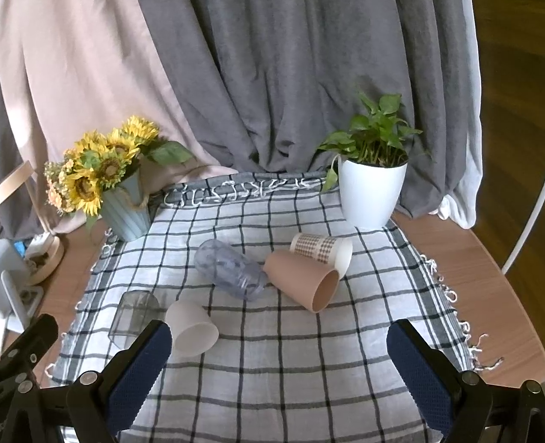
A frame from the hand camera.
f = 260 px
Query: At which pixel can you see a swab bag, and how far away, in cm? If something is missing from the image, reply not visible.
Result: not visible
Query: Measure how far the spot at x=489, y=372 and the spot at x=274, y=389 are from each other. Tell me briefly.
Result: About 33.1 centimetres apart.
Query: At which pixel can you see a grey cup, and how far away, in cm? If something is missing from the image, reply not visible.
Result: x=132, y=312, 39.1 centimetres
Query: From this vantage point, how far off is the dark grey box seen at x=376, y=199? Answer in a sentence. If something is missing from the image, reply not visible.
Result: not visible
